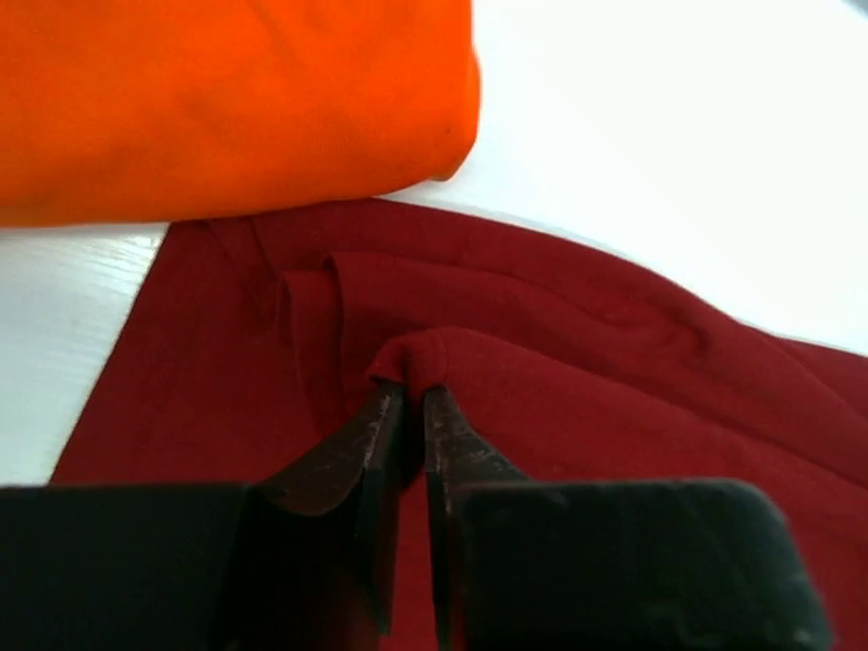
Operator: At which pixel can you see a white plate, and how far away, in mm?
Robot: no white plate in view
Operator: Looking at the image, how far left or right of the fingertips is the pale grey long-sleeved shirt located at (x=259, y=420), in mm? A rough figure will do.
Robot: can't see any pale grey long-sleeved shirt
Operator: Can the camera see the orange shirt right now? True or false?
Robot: true
